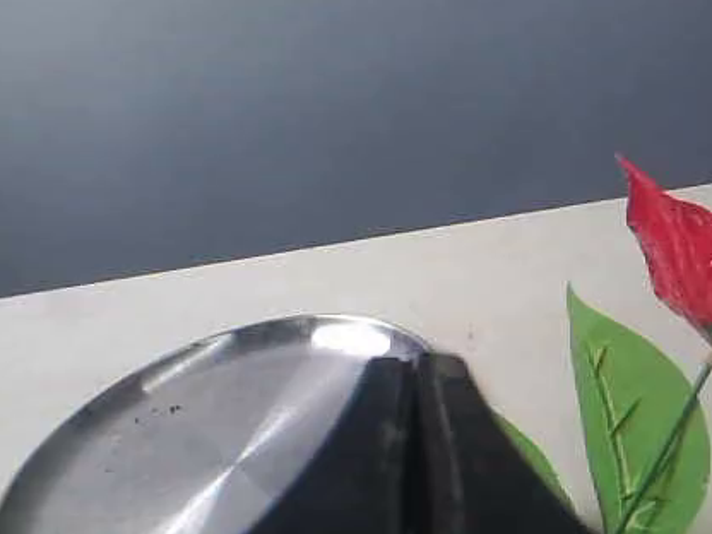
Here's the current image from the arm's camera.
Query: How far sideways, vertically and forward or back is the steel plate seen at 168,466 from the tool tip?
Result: Left 13.6 cm / down 23.5 cm / forward 28.7 cm.
